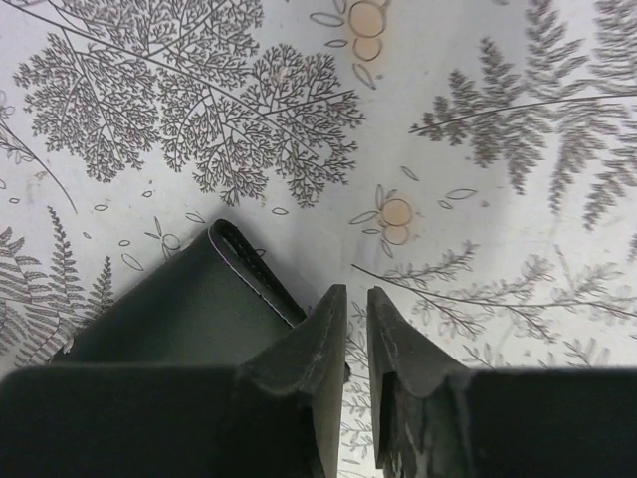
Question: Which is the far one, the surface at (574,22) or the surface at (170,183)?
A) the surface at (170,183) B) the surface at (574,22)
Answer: A

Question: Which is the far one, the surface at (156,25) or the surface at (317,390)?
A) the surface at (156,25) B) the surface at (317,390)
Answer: A

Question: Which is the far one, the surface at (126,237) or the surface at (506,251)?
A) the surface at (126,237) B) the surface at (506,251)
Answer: A

